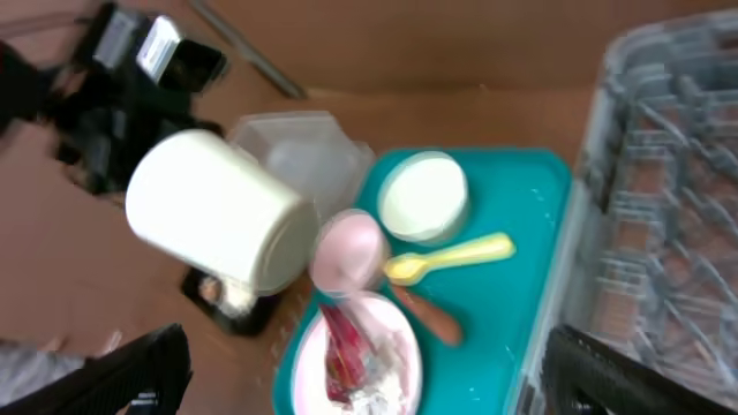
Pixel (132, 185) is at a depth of 18.6cm.
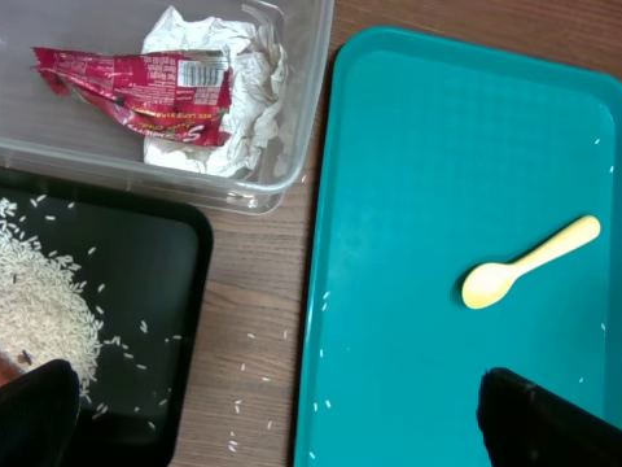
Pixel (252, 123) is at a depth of 29.8cm.
